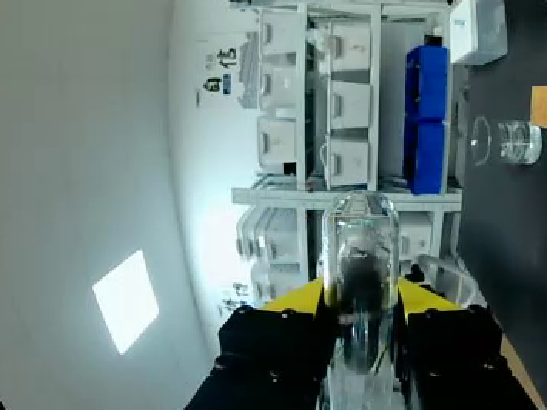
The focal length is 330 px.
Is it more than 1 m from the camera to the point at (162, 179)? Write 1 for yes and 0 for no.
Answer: 1
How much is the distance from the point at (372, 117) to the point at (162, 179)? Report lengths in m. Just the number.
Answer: 1.84
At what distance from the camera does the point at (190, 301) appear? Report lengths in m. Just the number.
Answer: 3.17
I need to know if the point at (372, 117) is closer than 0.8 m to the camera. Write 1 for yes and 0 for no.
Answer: 0
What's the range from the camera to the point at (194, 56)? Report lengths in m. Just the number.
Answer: 2.43
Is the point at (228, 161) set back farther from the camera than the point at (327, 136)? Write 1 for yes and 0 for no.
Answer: 1
